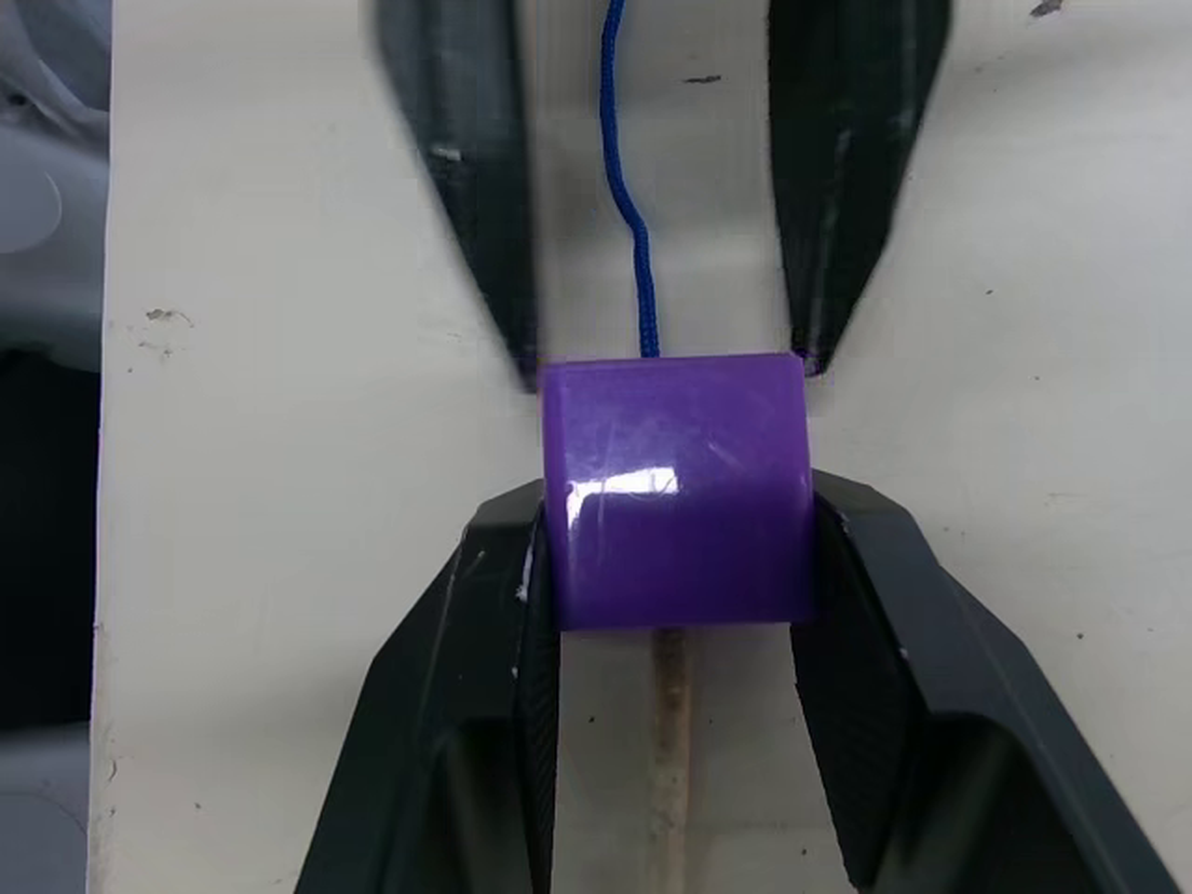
Let me know whether the purple cube exceeds 70 mm in width. Yes or no?

no

Is the purple cube nearer the camera than the table, or is it the reverse?

purple cube

